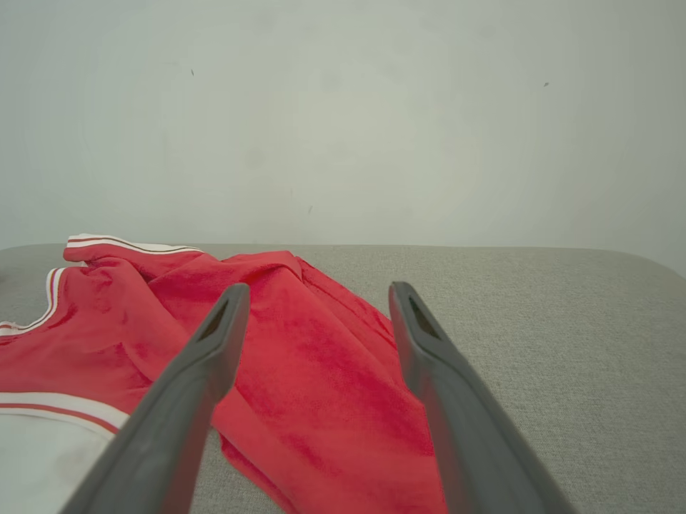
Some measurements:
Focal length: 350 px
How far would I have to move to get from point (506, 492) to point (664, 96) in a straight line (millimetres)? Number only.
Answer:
724
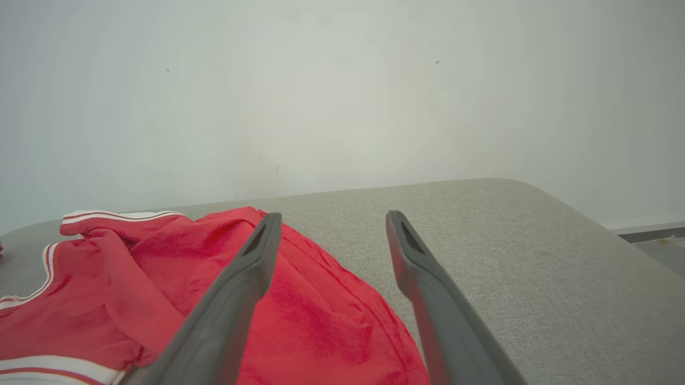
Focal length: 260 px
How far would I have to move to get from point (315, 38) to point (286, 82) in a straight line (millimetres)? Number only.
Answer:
103
